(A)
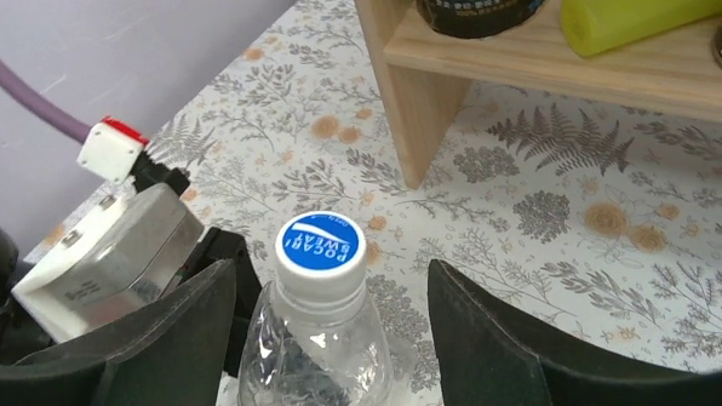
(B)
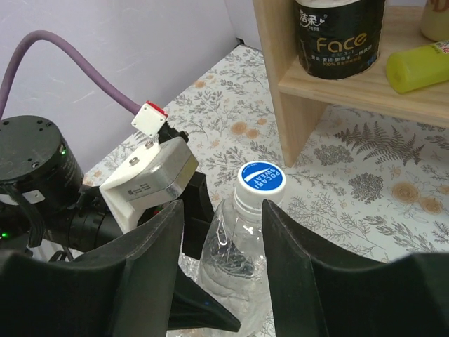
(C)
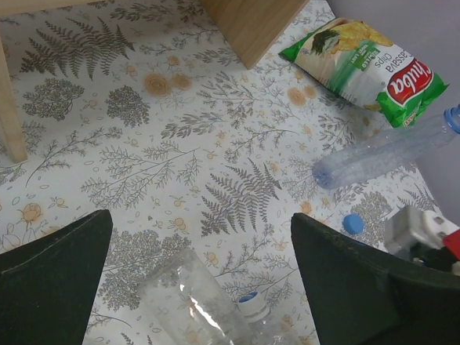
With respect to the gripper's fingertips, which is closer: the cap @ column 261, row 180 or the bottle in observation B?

cap

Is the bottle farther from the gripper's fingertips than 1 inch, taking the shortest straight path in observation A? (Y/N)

Y

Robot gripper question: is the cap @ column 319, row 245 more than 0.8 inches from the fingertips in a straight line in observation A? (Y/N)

N

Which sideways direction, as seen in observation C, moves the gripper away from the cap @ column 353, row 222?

left

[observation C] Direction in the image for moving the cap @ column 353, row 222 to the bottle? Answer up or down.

up

